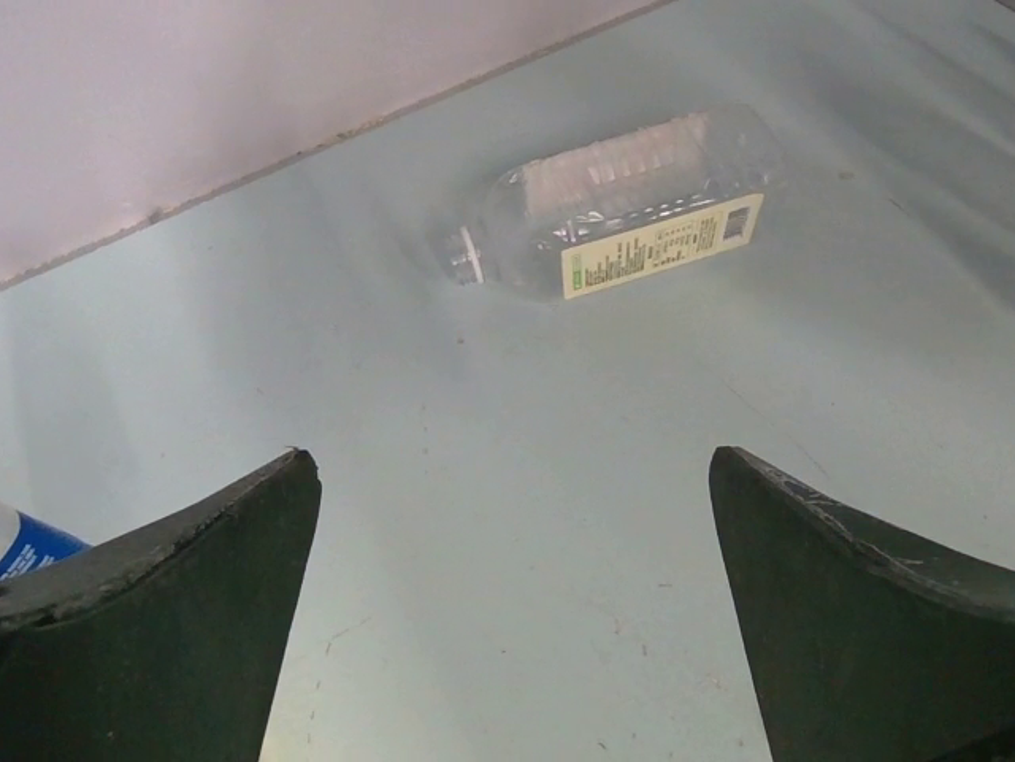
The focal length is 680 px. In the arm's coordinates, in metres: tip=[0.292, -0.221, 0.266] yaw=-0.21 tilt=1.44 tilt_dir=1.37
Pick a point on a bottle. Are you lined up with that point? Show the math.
Bottle: at (628, 207)
Spot straight below the gripper: (559, 667)
Offset right in the picture ≈ 0.057 m
Offset up in the picture ≈ 0.263 m
Picture right, in the arm's axes = (cos(yaw), sin(yaw)) = (cos(-0.21), sin(-0.21)) = (0.978, -0.208)
Picture up, in the arm's axes = (-sin(yaw), cos(yaw)) = (0.208, 0.978)
Move = offset right × picture right + offset up × picture up = 0.057 × (0.978, -0.208) + 0.263 × (0.208, 0.978) = (0.110, 0.245) m
Target = tip + move = (0.292, -0.221) + (0.110, 0.245) = (0.402, 0.024) m
Length of the move = √(0.110² + 0.245²) = 0.269 m
Lined up (within 0.02 m)? 0.269 ≥ 0.02, so no
